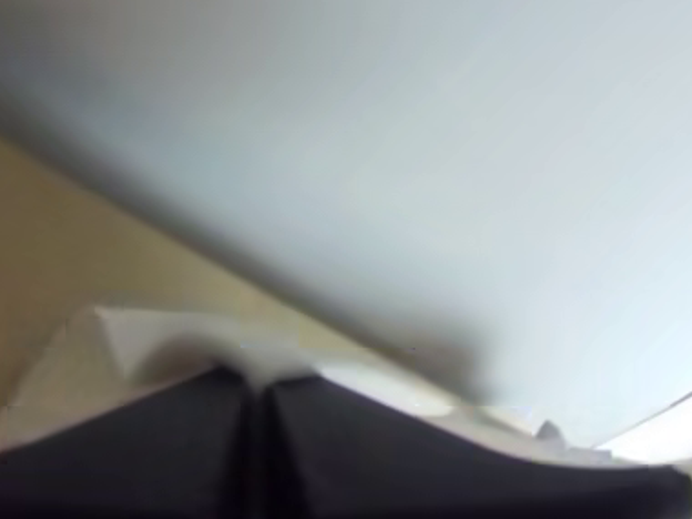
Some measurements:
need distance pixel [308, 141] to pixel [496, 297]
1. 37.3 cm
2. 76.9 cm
1

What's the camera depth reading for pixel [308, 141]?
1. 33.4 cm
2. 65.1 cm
2

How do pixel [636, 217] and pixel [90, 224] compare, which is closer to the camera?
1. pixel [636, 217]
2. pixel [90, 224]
2

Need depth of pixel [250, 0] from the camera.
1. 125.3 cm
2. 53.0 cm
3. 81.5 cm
2

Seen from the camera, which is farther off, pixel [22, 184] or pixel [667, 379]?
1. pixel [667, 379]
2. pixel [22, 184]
1

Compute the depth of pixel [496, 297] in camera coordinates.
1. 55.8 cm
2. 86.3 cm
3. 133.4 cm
2

